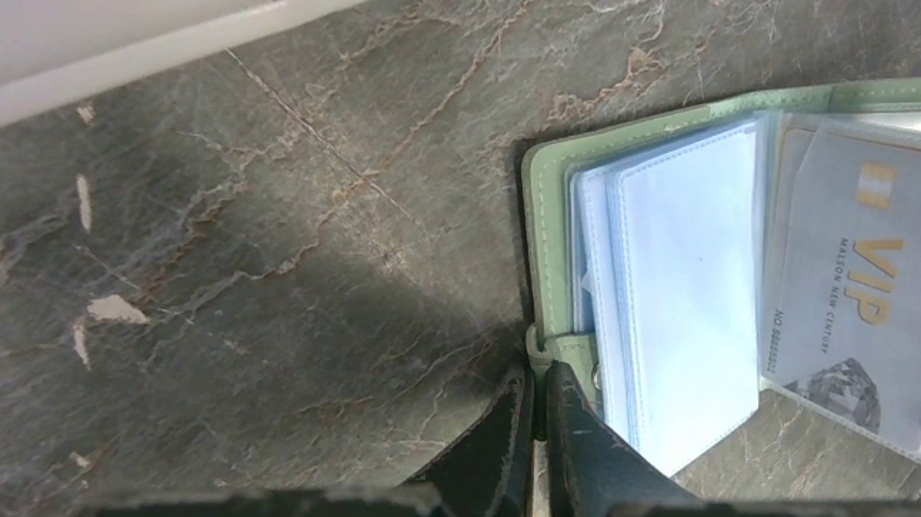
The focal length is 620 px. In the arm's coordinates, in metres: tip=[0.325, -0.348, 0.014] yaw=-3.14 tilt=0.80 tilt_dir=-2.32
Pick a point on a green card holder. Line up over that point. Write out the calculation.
Green card holder: at (549, 153)
Where the gripper would land: (528, 366)
Offset right in the picture ≈ 0.004 m
Offset up in the picture ≈ 0.052 m
Picture right, in the arm's axes = (cos(yaw), sin(yaw)) = (cos(-3.14), sin(-3.14)) = (-1.000, -0.002)
Picture up, in the arm's axes = (-sin(yaw), cos(yaw)) = (0.002, -1.000)
Move = offset right × picture right + offset up × picture up = 0.004 × (-1.000, -0.002) + 0.052 × (0.002, -1.000) = (-0.004, -0.052) m
New position = tip + move = (0.325, -0.348) + (-0.004, -0.052) = (0.321, -0.400) m
Length of the move = √((-0.004)² + (-0.052)²) = 0.052 m
Lined up before moving (within 0.02 m)? 0.052 ≥ 0.02, so no
